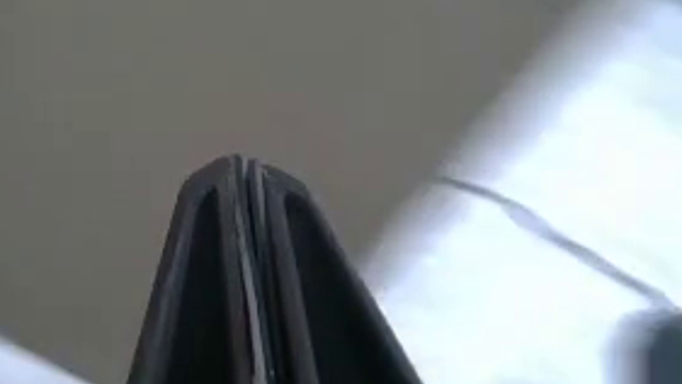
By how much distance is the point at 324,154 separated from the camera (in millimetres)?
526

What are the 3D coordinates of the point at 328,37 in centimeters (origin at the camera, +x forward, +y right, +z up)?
(46.8, -0.8, 8.8)

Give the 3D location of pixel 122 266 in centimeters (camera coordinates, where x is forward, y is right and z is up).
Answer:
(61.2, -17.2, -5.8)

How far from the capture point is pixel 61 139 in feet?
1.72

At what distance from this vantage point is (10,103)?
504 mm

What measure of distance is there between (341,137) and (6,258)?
298 mm

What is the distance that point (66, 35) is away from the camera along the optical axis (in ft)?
1.54

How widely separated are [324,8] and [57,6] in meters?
0.16

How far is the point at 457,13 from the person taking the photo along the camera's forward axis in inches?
18.00

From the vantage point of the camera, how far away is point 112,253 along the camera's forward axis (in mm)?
600

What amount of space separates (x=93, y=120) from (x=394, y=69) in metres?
0.20

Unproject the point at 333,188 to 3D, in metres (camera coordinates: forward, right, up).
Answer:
(0.543, -0.006, 0.002)

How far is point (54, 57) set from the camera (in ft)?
1.57

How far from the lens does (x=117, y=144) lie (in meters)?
0.53

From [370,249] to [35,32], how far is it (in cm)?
27.1

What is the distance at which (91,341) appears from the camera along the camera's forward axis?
68.2cm
